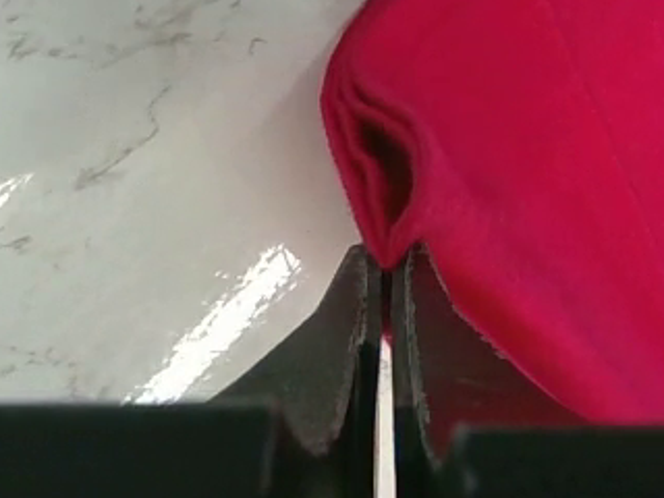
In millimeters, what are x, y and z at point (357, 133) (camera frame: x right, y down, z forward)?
(6, -27, 189)

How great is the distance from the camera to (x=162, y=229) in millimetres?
192

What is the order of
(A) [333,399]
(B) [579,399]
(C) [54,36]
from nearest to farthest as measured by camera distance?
(A) [333,399]
(C) [54,36]
(B) [579,399]

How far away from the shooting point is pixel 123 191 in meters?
0.18

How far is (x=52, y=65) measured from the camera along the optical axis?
0.16 meters

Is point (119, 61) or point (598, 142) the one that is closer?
point (119, 61)

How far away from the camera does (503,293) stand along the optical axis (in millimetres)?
239

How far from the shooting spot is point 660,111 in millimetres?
258

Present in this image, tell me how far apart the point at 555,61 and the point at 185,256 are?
116 mm

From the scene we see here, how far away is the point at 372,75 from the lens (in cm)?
19.6

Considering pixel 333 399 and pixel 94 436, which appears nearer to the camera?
pixel 94 436

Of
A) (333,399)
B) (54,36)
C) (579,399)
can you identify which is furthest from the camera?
(579,399)

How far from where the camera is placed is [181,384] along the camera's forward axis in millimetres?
213

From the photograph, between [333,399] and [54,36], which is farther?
[54,36]

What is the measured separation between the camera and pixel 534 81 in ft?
0.73

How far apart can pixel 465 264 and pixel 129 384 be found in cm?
9.3

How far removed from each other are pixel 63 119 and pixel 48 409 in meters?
0.14

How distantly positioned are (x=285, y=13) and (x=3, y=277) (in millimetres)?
83

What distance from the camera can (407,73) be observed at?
0.20 m

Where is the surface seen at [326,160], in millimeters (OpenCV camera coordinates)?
(-1, -23, 206)

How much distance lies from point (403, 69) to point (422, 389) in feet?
0.43

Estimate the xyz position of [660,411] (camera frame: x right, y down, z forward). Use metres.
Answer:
(0.130, 0.064, 0.318)

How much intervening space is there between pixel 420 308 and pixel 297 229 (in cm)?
10.4
